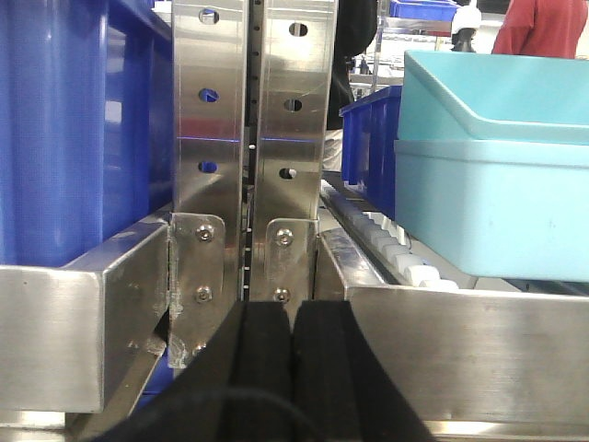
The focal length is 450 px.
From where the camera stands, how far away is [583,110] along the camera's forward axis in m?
0.52

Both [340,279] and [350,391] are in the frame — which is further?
[340,279]

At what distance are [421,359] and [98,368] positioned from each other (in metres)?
0.15

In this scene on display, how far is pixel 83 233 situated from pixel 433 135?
293 mm

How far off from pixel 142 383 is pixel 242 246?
12.7cm

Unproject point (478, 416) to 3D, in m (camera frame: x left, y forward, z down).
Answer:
(-0.096, 0.224, 0.106)

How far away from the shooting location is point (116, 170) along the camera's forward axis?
0.32 m

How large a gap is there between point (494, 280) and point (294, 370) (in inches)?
11.42

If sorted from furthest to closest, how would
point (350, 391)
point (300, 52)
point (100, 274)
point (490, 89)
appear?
point (490, 89), point (300, 52), point (100, 274), point (350, 391)

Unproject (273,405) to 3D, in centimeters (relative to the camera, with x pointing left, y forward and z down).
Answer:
(0.2, 7.5, 3.4)

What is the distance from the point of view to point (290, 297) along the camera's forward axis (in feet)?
1.15

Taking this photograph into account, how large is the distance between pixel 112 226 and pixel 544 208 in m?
0.30

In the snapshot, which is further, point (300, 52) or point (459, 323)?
point (300, 52)

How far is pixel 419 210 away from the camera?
42.5 cm

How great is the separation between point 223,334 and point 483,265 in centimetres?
27.7

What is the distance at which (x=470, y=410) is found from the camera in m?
0.22

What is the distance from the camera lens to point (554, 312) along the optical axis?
22.2 cm

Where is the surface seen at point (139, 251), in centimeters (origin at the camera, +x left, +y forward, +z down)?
(7.5, 23.9, 2.7)

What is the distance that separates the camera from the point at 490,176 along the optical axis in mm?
314

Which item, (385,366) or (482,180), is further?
(482,180)

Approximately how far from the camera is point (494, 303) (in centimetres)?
21.9

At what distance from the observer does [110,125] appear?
0.962 feet

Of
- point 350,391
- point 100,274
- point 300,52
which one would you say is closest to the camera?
point 350,391
